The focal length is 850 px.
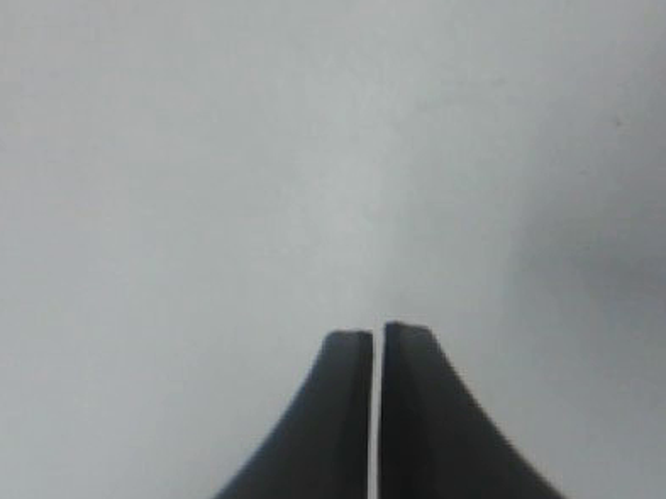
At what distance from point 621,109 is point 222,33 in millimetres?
89

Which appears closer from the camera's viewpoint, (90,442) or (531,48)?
(531,48)

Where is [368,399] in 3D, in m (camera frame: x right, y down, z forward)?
(0.004, 0.017, 0.099)

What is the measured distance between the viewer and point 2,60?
8.28 inches

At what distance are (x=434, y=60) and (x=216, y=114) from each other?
0.171ft

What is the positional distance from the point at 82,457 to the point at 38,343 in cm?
3.0

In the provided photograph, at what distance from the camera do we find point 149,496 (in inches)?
8.40

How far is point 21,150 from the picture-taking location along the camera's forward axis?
0.212 metres

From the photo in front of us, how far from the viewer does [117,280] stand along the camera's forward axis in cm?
20.7

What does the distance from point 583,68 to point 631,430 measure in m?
0.075

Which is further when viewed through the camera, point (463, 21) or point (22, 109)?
point (22, 109)

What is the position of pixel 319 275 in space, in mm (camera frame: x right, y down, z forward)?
(-3, 6, 192)

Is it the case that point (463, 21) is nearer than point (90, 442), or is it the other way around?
point (463, 21)

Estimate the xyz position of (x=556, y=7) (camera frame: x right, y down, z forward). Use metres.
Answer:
(0.046, -0.050, 0.169)

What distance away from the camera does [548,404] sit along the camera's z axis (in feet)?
0.593

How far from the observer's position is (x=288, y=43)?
18.7 cm

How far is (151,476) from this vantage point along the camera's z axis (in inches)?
8.33

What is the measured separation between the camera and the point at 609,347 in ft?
0.575

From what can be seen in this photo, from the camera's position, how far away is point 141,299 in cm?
20.6

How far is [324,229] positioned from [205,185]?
1.19 inches

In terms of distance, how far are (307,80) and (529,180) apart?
5.4 centimetres
